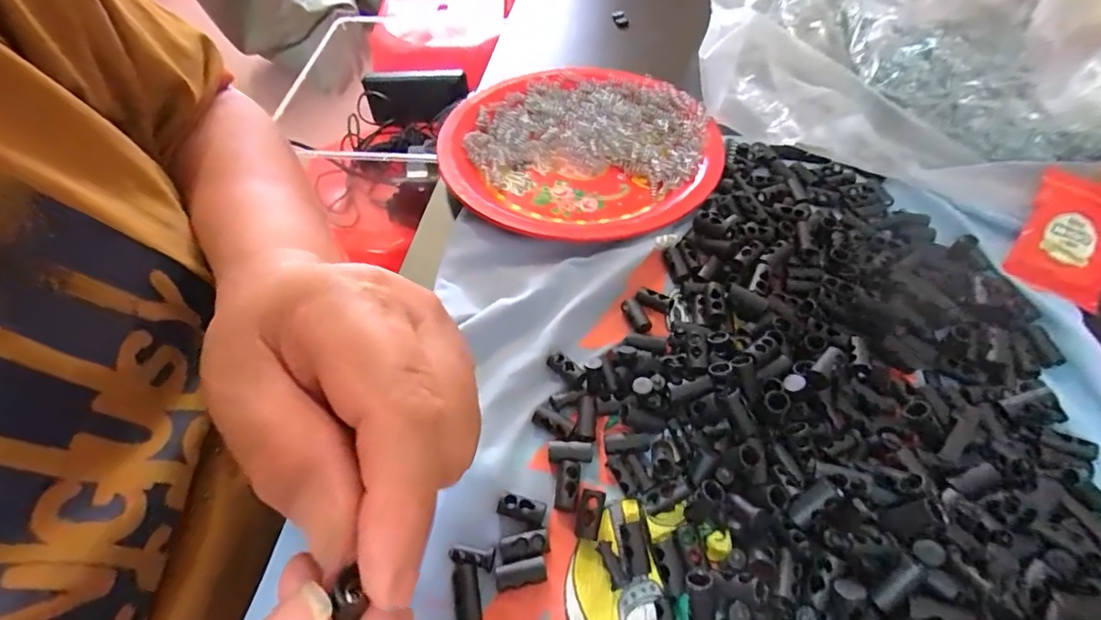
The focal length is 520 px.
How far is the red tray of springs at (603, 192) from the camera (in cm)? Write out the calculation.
Endpoints: (437, 153), (724, 153)
Real size ≈ 17.5 cm
Size in pixels = 724 − 437 = 287 px
Distance from the camera = focal length × real size ÷ size in pixels = 520 × 17.5 ÷ 287 = 31.7 cm
